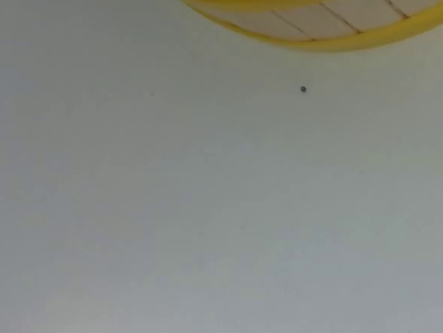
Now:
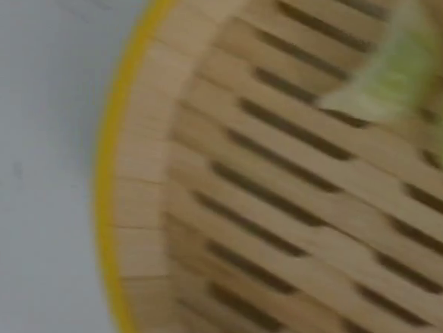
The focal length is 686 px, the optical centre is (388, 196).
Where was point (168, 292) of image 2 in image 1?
out of view
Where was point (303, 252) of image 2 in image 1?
out of view
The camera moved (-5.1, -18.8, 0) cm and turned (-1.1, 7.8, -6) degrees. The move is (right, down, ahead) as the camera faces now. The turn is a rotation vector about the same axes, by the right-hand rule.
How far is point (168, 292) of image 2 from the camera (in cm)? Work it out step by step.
In image 1: out of view, so can't triangulate
Depth by eye ≈ 26.4 cm
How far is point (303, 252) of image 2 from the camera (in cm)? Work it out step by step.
In image 1: out of view, so can't triangulate
Depth by eye ≈ 25.8 cm
